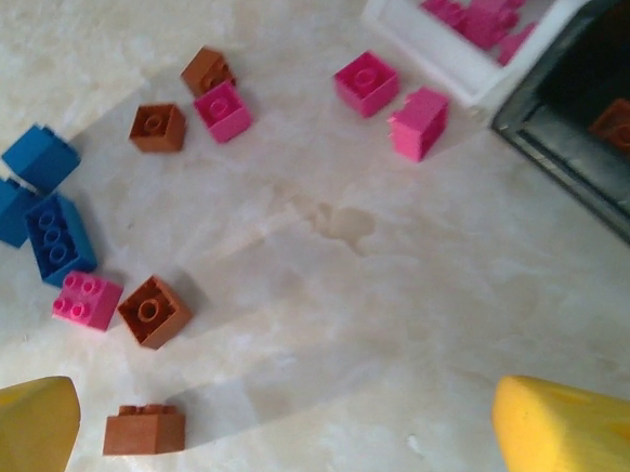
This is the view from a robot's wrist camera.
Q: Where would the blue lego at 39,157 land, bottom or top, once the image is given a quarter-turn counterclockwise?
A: bottom
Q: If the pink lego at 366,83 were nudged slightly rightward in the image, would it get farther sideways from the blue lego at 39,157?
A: yes
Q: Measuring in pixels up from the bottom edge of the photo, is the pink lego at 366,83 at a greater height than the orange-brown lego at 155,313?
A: yes
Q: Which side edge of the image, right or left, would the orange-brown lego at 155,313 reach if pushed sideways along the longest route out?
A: right
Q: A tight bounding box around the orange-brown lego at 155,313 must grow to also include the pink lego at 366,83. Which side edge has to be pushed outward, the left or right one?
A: right
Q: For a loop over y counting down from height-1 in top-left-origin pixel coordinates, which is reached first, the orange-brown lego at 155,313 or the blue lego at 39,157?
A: the orange-brown lego
